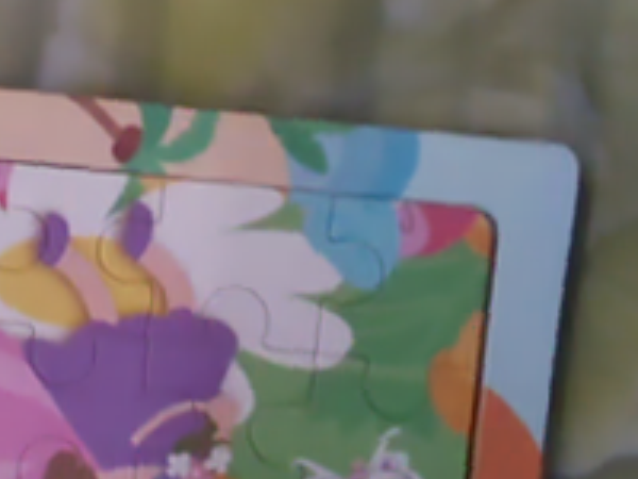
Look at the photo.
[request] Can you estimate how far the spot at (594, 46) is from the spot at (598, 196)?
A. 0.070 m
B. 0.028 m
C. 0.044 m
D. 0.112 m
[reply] B. 0.028 m
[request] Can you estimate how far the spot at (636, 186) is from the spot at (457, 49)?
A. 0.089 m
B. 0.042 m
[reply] B. 0.042 m
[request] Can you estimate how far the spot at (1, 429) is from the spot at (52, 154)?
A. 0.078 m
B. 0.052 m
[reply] B. 0.052 m
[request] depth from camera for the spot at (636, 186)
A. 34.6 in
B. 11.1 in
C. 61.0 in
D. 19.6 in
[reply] B. 11.1 in
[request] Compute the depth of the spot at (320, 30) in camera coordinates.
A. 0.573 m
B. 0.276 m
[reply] B. 0.276 m
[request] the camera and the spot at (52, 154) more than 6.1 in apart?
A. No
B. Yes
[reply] B. Yes
